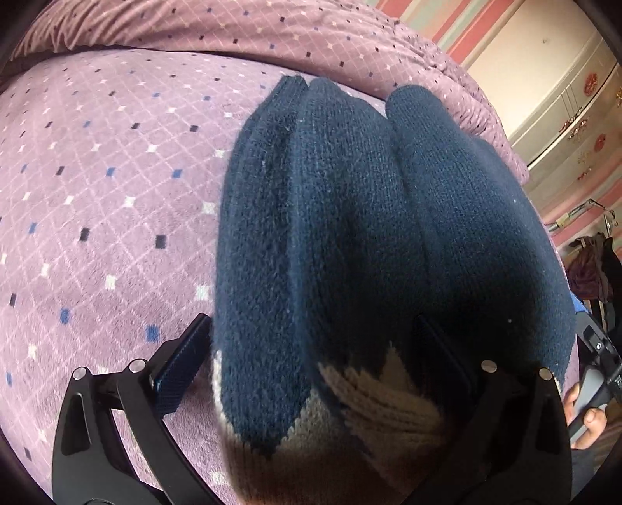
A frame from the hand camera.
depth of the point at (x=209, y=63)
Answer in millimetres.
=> 218 millimetres
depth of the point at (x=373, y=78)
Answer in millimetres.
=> 310 millimetres
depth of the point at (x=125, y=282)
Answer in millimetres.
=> 94 millimetres
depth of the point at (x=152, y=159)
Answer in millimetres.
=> 131 millimetres
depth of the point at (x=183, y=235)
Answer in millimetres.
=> 119 millimetres
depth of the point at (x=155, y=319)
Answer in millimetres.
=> 94 millimetres
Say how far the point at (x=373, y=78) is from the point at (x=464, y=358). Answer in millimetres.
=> 403 millimetres
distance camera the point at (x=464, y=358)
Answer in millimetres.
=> 69 millimetres
